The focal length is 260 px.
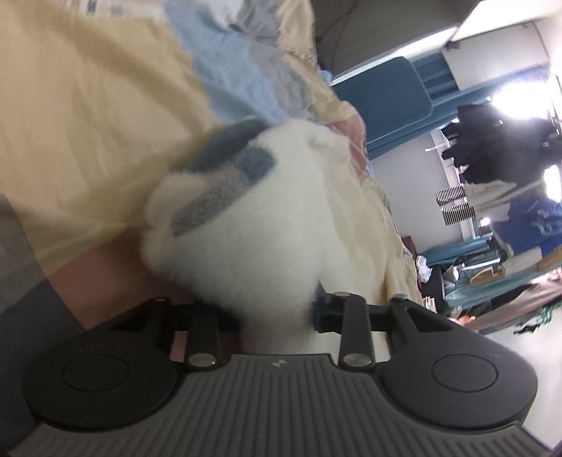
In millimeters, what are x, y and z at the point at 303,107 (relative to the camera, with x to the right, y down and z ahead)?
(42, -209, 463)

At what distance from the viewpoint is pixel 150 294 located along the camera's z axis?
13.2 centimetres

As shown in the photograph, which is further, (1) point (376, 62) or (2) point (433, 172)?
(2) point (433, 172)

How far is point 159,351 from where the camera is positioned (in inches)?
2.37

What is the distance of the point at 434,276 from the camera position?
1911 millimetres

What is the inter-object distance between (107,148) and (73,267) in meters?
0.076

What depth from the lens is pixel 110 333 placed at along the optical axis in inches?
2.48

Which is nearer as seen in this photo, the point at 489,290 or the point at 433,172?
the point at 489,290

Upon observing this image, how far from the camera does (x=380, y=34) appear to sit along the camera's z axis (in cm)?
100.0

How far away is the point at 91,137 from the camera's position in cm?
12.6

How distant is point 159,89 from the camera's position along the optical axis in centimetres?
18.0

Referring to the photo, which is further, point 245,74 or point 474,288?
point 474,288

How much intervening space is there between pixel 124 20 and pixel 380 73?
4.170ft

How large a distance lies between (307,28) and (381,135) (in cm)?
83.0

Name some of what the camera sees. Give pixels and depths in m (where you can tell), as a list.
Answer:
- yellow bedspread (88, 116): 0.125 m
- fuzzy white garment (253, 239)

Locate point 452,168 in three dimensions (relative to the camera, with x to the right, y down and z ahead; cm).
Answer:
(139.4, -41.4, 180.7)

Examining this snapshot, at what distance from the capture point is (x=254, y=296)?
3.99 inches

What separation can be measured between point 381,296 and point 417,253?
222.7cm
